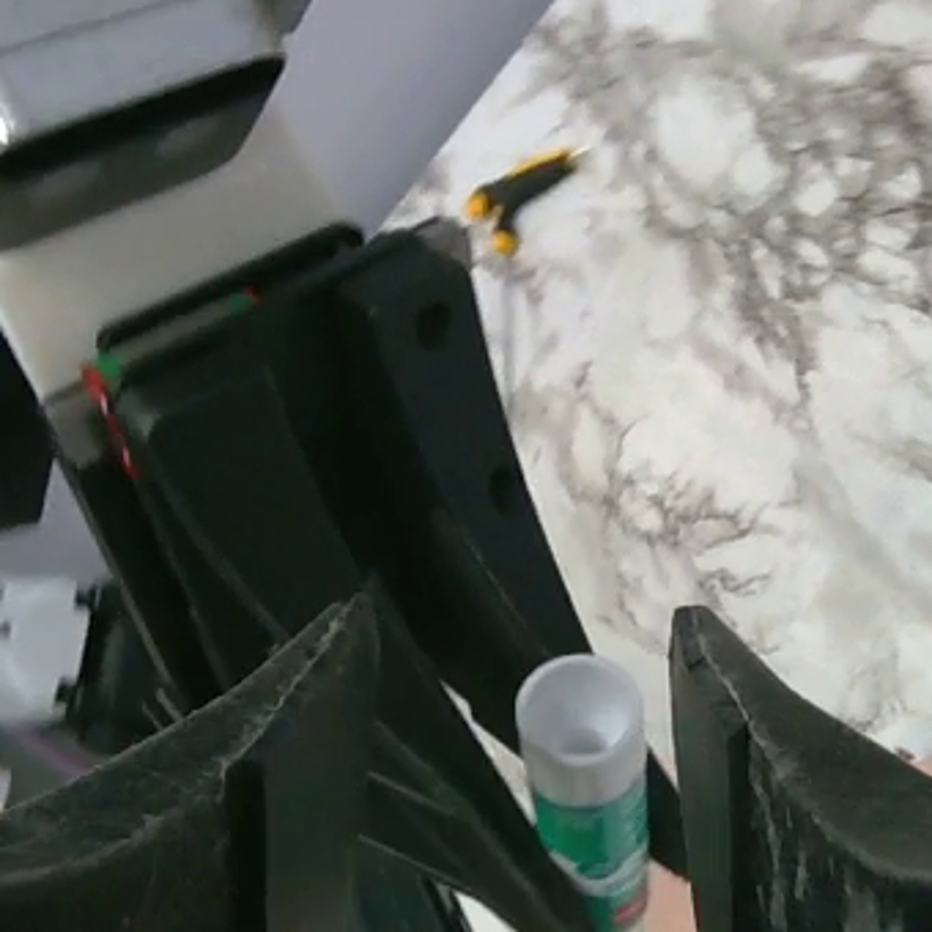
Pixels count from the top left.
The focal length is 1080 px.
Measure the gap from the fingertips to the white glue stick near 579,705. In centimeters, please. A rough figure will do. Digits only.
2
